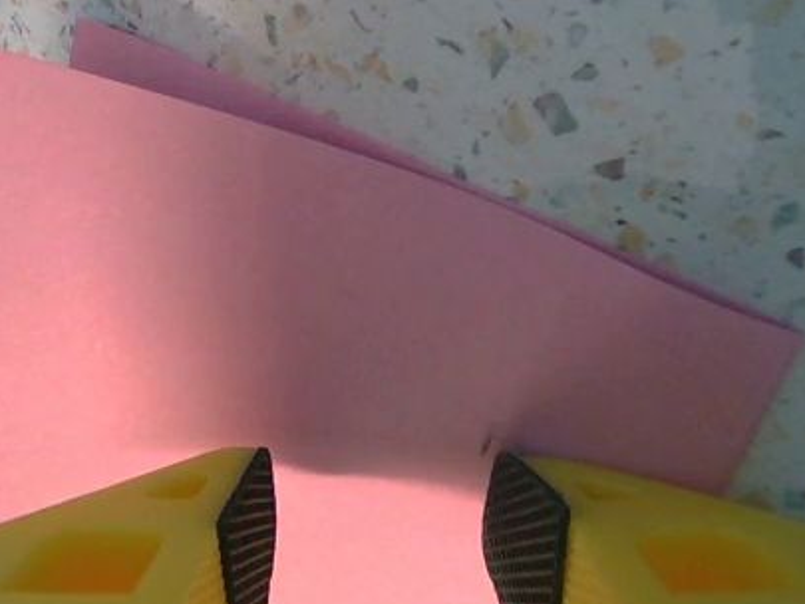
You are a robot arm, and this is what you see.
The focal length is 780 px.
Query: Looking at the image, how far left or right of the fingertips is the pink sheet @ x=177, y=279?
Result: Something like 0.029m left.
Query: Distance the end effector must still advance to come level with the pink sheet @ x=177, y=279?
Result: Something like 0.021m.
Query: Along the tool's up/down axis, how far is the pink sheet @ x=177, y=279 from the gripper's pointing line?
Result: The pink sheet @ x=177, y=279 is 0.015m up.
